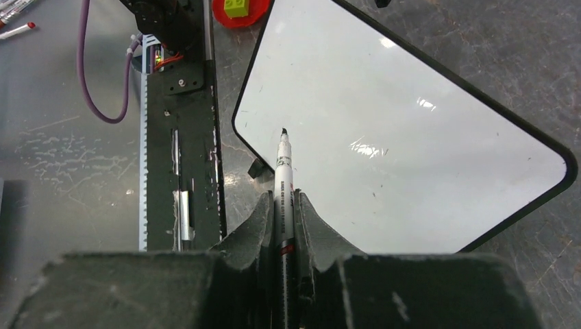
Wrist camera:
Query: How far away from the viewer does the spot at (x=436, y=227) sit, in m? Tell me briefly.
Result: The spot at (x=436, y=227) sits 0.265 m from the camera.
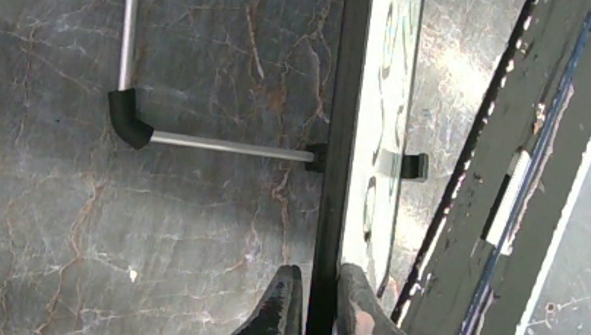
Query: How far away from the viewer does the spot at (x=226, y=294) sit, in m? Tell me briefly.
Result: The spot at (x=226, y=294) sits 0.304 m from the camera.
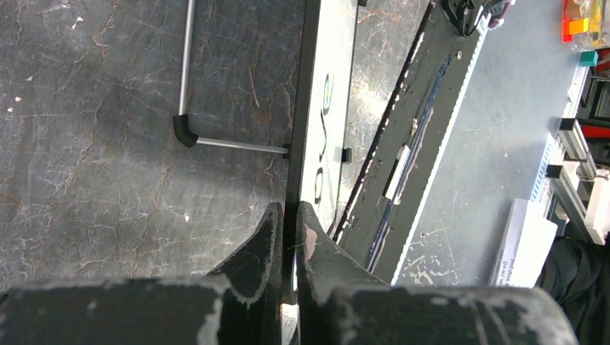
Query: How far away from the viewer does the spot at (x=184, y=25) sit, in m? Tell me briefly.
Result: The spot at (x=184, y=25) sits 0.263 m from the camera.
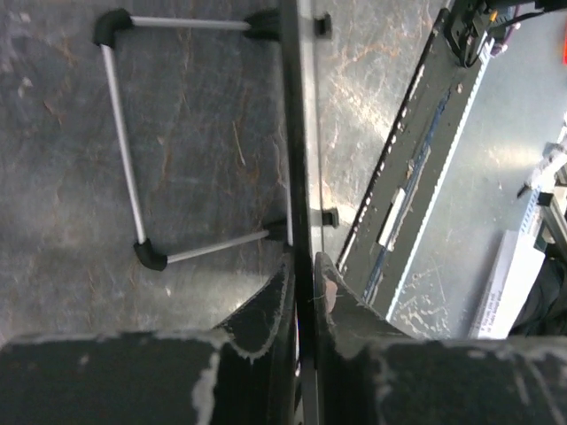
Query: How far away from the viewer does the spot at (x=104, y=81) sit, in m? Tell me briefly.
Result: The spot at (x=104, y=81) sits 0.228 m from the camera.
